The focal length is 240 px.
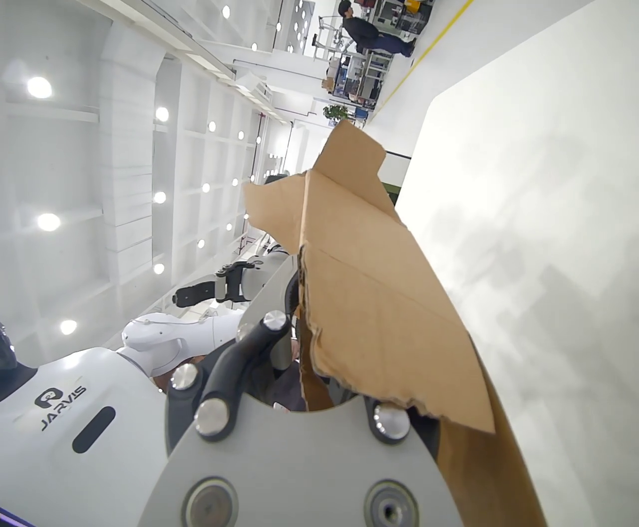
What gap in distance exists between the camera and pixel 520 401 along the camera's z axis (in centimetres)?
17.7

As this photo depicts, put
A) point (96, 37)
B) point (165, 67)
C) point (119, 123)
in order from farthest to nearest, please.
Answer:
point (165, 67), point (119, 123), point (96, 37)

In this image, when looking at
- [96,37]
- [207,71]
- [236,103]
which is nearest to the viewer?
[96,37]

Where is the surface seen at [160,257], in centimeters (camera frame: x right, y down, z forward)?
(-301.4, 17.6, 451.1)

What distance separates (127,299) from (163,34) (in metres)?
4.17

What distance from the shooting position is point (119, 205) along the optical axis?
12.054ft

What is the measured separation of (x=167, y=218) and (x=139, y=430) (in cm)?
483.1

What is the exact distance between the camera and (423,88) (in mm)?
2121

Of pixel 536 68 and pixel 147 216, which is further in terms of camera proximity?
pixel 147 216

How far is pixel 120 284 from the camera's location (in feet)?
12.70

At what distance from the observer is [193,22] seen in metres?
3.51

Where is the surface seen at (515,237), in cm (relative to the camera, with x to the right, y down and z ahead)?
(20.0, -1.0, 22.6)

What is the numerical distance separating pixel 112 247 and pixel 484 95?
16.470ft

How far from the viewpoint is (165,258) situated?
453.9 cm

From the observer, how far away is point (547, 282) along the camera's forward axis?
0.599 feet

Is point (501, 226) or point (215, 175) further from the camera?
point (215, 175)

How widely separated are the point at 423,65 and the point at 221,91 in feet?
13.66

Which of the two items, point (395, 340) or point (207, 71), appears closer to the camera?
point (395, 340)

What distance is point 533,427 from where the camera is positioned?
0.16m

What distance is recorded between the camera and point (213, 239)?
19.016 ft

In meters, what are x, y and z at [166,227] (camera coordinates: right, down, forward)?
(-2.825, -0.396, 4.411)

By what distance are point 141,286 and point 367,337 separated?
5.31 meters

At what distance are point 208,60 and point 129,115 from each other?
1.58 metres
